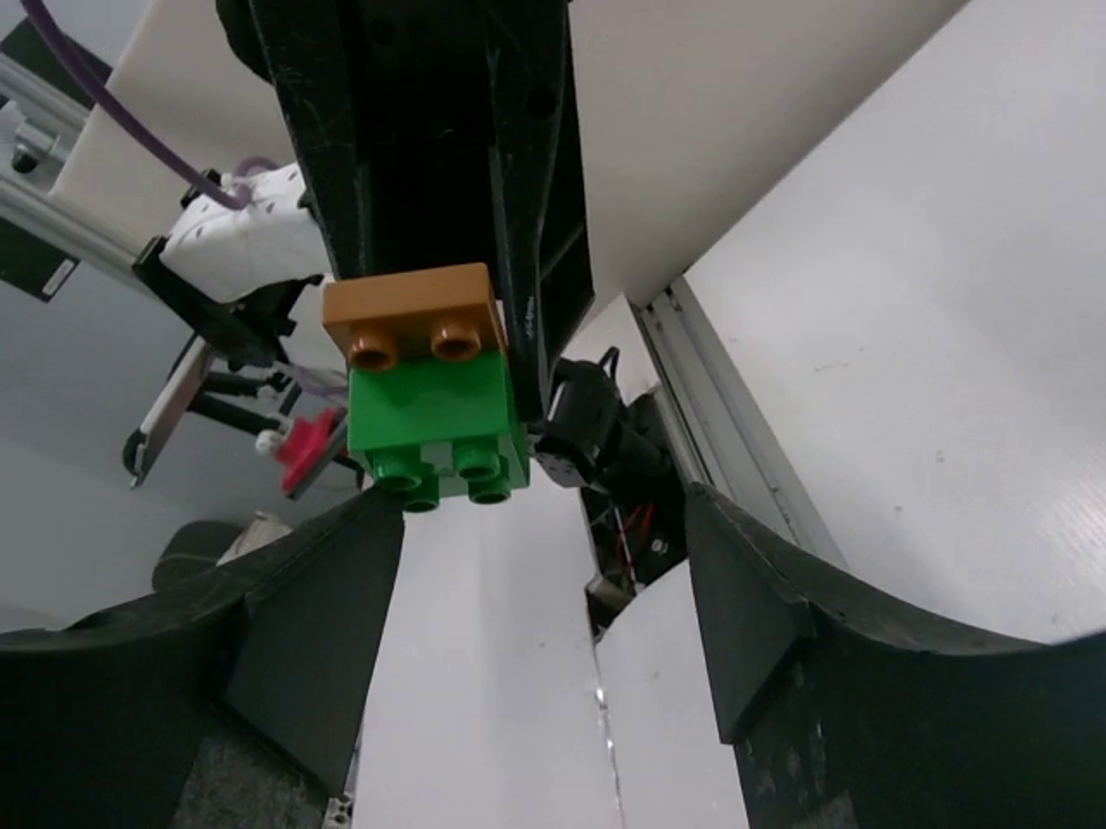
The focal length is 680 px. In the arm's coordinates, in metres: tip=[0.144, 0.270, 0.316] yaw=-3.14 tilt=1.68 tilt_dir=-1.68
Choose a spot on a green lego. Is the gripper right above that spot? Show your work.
Green lego: pixel (436, 430)
Going straight down, the gripper lands at: (541, 496)
Error right in the image ~ 0.004 m
Error up in the image ~ -0.006 m (measured parallel to the ground, though from here the point appears above the landing spot)
Image right, in the arm's axes = (cos(yaw), sin(yaw)) = (cos(-3.14), sin(-3.14)) = (-1.000, -0.002)
Image up, in the arm's axes = (-sin(yaw), cos(yaw)) = (0.002, -1.000)
Move = error right * image right + error up * image up = 0.004 * (-1.000, -0.002) + (-0.006) * (0.002, -1.000) = (-0.004, 0.006) m
Target = tip + move = (0.144, 0.270) + (-0.004, 0.006) = (0.140, 0.276) m
Length of the move = sqrt((-0.004)**2 + 0.006**2) = 0.007 m
Lined up (within 0.02 m)? 0.007 < 0.02, so yes
